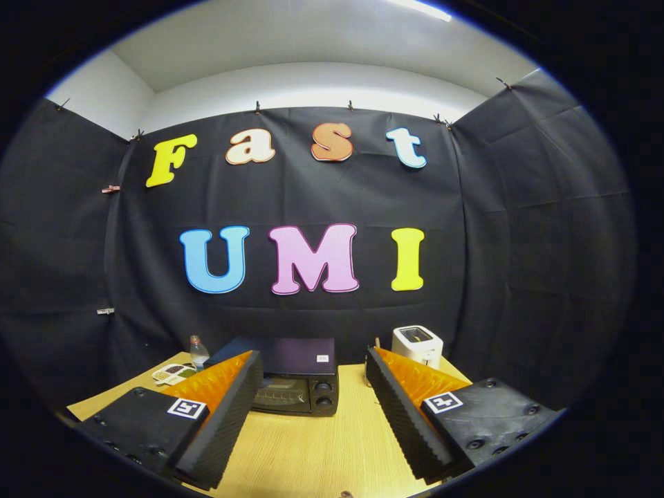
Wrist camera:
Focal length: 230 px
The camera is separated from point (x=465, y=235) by 1.02 m.
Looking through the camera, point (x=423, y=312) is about 0.94 m away.
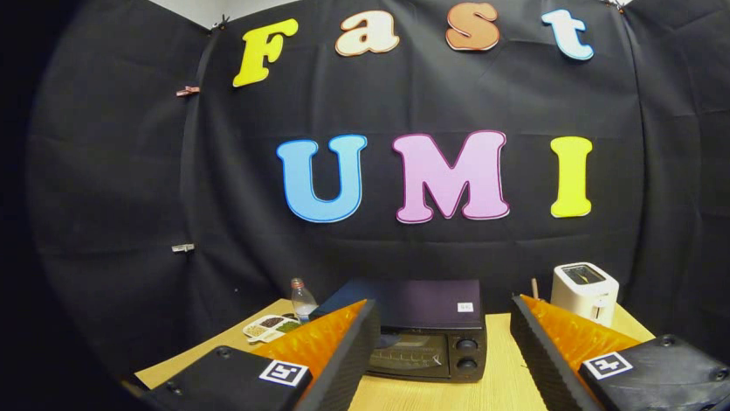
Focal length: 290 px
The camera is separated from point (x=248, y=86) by 1.02 m.
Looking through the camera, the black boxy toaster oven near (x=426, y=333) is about 0.43 m away.
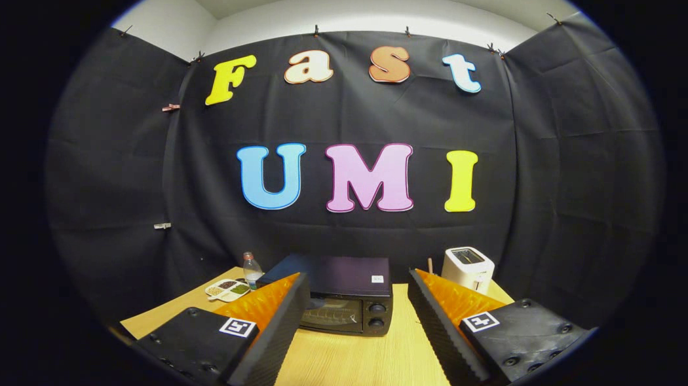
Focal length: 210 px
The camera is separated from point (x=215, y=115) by 0.90 m.
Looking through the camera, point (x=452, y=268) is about 0.60 m away.
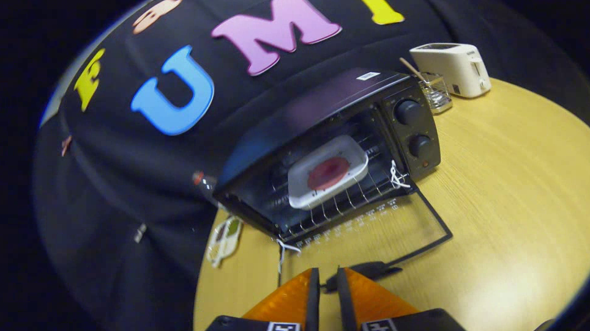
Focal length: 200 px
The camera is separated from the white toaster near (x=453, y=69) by 0.31 m.
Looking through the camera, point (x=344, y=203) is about 0.31 m away.
